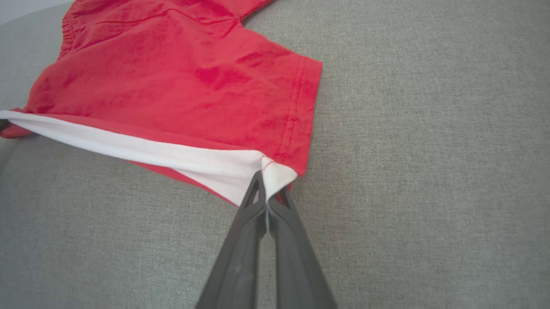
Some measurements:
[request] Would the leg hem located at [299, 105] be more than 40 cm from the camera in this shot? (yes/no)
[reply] no
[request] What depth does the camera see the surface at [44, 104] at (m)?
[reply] That's 0.190 m.
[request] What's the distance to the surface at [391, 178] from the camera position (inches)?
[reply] Somewhere near 5.4 in.
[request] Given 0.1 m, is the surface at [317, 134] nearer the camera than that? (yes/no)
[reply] no
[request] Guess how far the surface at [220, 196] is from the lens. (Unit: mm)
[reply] Roughly 149 mm from the viewpoint.
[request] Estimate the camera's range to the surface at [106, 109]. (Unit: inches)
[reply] 7.1 in.
